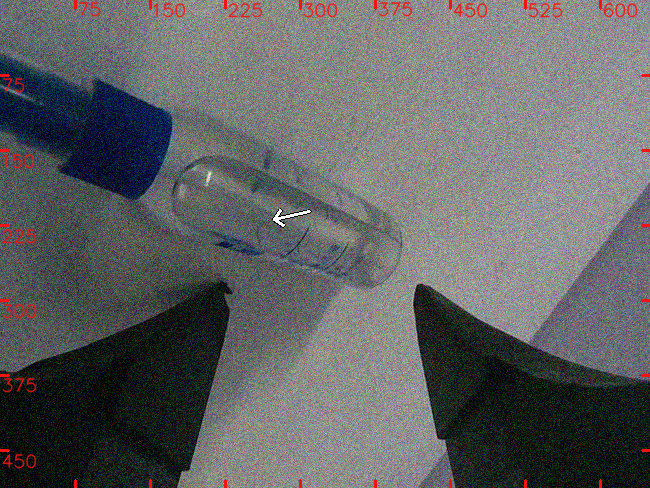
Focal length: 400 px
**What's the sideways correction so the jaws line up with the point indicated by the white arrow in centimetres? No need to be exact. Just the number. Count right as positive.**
-1

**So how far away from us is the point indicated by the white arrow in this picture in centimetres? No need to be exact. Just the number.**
12

